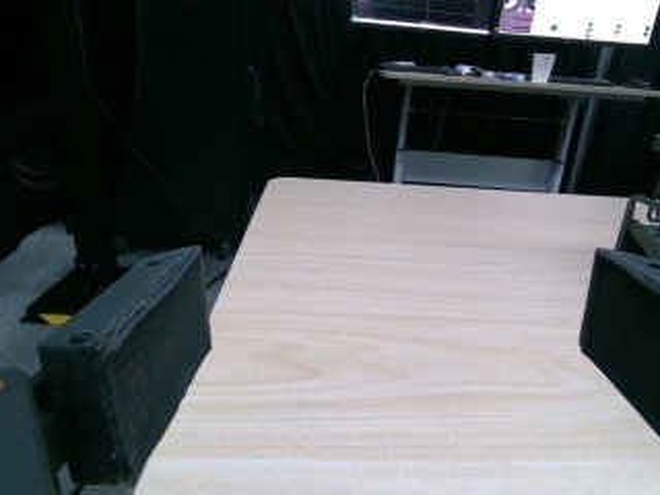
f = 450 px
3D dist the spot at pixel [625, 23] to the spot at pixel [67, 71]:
1.97 meters
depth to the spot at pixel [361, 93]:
2.18 meters
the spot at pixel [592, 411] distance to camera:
0.19 meters
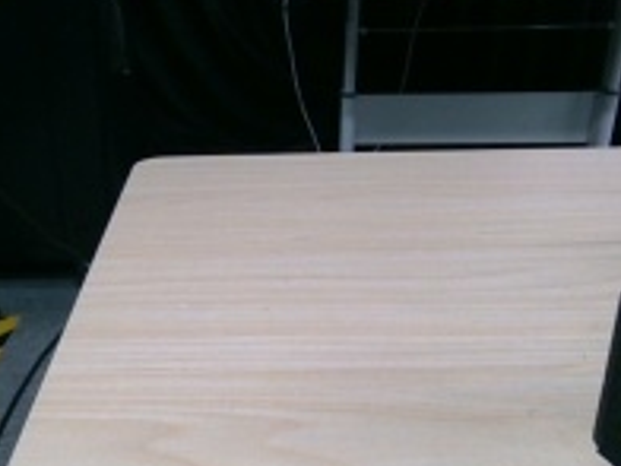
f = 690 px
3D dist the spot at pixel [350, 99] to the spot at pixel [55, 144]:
0.87 meters
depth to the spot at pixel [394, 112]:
2.09 meters
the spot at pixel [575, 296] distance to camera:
0.31 meters
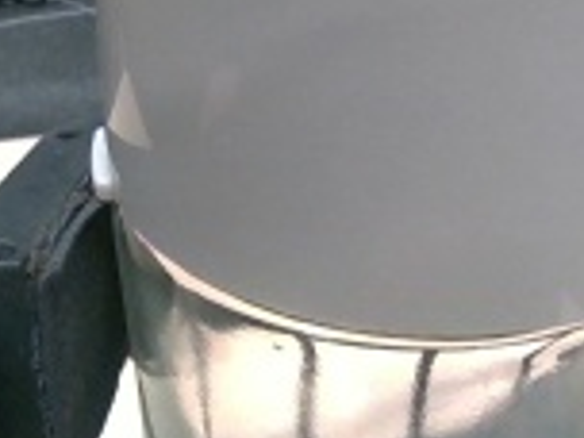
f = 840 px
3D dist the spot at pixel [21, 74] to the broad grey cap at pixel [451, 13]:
1.81 meters
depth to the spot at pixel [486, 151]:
0.05 meters
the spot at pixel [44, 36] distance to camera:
1.88 meters
